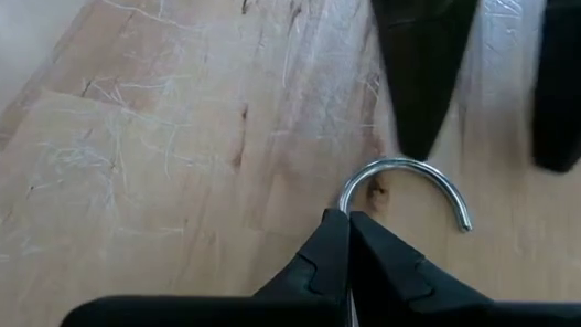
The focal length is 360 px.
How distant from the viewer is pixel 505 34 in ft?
0.47

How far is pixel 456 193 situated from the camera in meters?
0.12

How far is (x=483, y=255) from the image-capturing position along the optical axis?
4.23 inches

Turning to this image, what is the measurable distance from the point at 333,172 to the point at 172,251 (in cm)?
5.7

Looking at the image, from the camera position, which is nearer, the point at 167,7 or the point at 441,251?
the point at 441,251

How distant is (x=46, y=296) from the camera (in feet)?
0.35

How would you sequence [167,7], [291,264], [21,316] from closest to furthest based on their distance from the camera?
[291,264], [21,316], [167,7]

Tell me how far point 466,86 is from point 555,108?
0.03 m

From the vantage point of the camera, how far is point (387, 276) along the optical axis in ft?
0.21

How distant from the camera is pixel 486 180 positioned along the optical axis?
4.63 inches

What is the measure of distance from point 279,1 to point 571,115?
0.382ft

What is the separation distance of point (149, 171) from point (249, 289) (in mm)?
52

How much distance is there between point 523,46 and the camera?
14.1 cm

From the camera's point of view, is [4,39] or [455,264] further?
[4,39]

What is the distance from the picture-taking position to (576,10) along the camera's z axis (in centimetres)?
10.2

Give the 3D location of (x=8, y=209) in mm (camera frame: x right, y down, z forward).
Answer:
(-91, 15, 118)

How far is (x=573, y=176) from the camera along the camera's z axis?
0.385 feet

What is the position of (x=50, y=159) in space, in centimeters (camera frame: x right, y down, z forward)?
(-8.3, -0.1, 12.5)

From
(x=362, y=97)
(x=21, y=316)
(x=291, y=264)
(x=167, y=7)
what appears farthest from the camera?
(x=167, y=7)

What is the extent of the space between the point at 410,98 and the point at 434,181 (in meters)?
0.04

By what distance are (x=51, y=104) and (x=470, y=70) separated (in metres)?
0.16

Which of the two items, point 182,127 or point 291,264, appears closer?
point 291,264

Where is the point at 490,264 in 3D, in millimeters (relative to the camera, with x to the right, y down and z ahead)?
(61, 31, 106)
